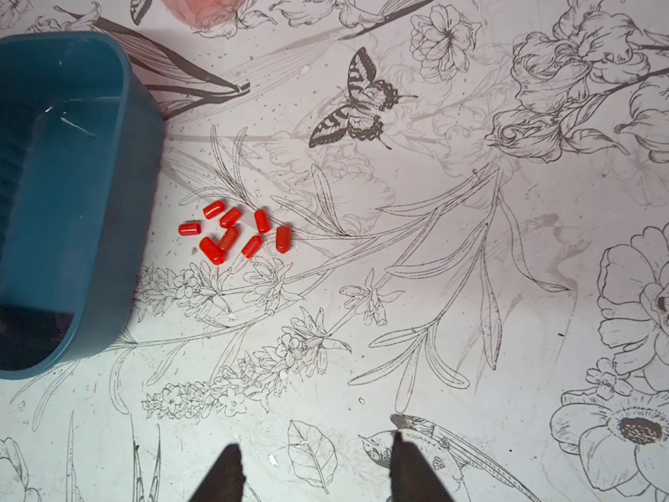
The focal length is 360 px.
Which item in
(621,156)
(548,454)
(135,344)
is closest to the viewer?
(548,454)

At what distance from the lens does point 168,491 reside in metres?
0.267

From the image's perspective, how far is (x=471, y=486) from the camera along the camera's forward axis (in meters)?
0.241

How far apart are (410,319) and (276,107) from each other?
19.9 centimetres

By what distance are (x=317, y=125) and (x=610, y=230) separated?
225 millimetres

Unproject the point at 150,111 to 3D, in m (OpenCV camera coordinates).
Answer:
(-0.156, -0.110, 0.303)

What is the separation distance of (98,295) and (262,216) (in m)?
0.130

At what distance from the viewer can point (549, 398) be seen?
9.62 inches

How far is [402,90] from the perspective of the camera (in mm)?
301

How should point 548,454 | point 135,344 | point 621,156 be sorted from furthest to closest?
point 135,344 → point 621,156 → point 548,454

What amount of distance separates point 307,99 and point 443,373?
230mm

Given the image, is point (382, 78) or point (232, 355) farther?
point (382, 78)

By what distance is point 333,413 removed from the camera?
0.858ft

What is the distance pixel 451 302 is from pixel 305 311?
0.107 metres

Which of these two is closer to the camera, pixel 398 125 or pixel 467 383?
pixel 467 383

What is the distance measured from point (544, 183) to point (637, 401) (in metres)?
0.143

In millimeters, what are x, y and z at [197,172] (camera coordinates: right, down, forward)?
(-121, -63, 315)

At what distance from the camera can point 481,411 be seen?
248 millimetres

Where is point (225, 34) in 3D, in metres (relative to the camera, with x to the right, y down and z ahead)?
(-0.102, -0.187, 0.338)

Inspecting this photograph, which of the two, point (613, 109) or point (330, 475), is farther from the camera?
point (613, 109)

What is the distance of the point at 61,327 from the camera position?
30.5 centimetres

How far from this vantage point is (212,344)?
0.931 ft

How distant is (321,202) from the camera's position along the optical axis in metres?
0.293
